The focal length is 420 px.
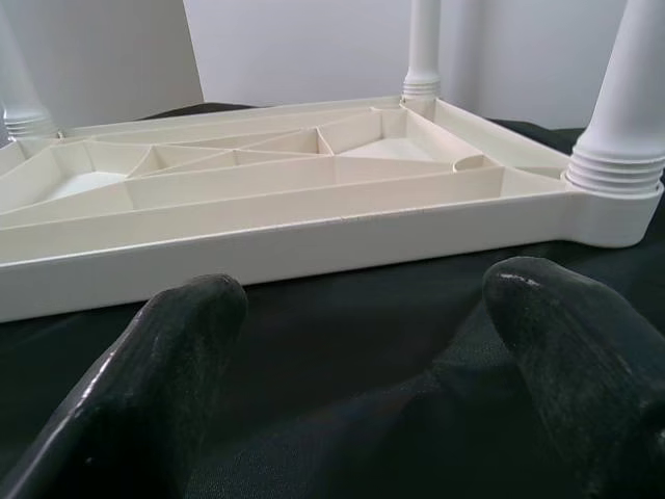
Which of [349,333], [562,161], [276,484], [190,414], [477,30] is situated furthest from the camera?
[477,30]

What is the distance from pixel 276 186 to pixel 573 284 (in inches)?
9.01

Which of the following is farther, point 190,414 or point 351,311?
point 351,311

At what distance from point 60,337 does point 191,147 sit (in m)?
0.195

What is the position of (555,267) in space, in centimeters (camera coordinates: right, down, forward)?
(4.5, 0.5, 8.4)

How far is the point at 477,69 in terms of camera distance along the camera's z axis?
1.799 feet

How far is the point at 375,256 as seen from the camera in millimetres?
216

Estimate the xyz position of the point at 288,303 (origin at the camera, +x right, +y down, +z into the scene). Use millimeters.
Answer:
(-21, 29, 203)

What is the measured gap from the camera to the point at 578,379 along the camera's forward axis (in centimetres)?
6.8

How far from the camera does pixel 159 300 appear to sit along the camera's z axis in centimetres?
7.6

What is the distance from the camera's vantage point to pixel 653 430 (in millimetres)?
54

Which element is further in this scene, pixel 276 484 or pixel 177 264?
pixel 177 264

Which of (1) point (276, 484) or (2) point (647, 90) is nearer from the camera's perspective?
(1) point (276, 484)

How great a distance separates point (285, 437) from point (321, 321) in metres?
0.059

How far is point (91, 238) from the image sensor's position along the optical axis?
8.67 inches

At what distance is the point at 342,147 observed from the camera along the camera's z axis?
15.93 inches

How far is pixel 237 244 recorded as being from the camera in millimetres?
197

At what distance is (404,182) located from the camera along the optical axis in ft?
0.785

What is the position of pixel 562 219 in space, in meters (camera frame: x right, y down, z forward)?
(0.126, -0.013, 0.228)

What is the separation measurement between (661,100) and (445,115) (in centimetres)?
24.2

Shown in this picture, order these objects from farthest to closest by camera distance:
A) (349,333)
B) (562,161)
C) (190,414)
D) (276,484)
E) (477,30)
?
(477,30)
(562,161)
(349,333)
(276,484)
(190,414)

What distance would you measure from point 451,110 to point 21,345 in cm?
38.6

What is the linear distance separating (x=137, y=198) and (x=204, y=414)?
0.228 m
